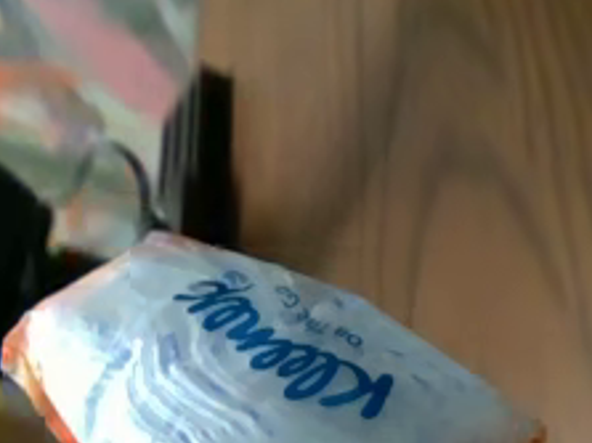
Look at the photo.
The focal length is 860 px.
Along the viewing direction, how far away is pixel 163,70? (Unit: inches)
Approximately 40.8 inches
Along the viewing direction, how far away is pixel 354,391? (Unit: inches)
Approximately 3.0 inches
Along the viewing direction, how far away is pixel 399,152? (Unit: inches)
Approximately 13.9 inches
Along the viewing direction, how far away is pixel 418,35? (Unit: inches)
Approximately 14.7 inches
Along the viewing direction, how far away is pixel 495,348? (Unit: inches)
Approximately 10.2 inches
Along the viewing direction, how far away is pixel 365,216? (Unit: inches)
Approximately 14.1 inches
